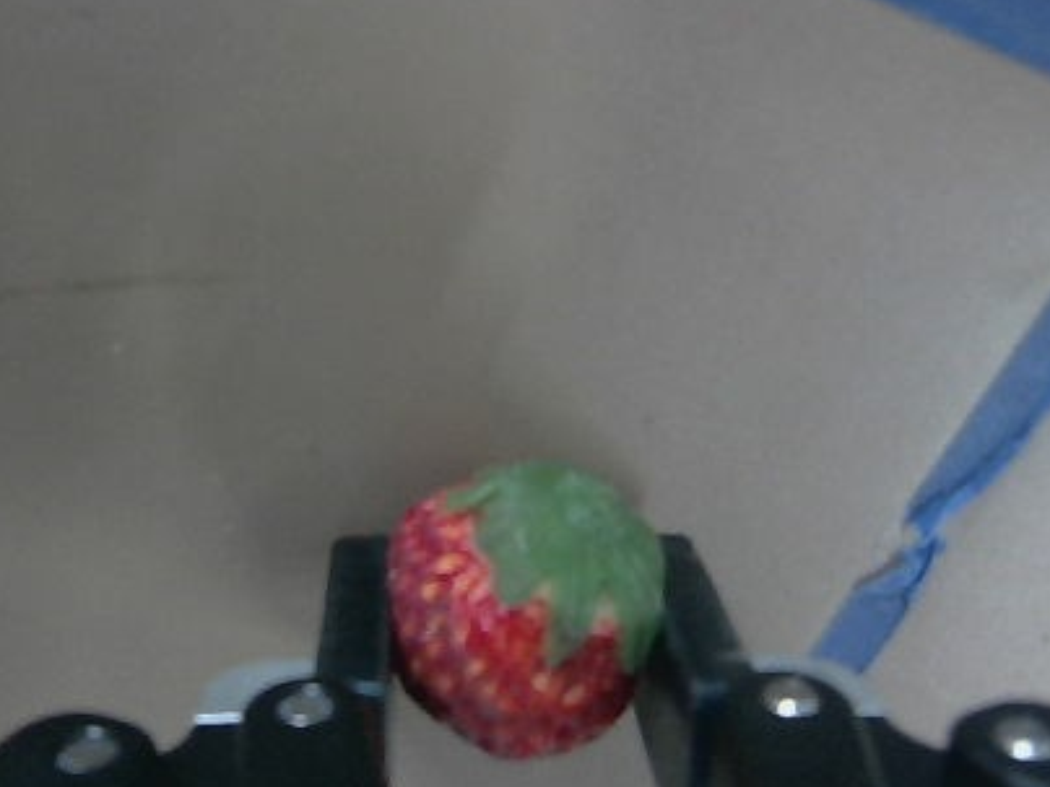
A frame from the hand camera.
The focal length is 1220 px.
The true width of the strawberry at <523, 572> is 3.0cm.
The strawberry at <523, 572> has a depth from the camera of 13.1cm.
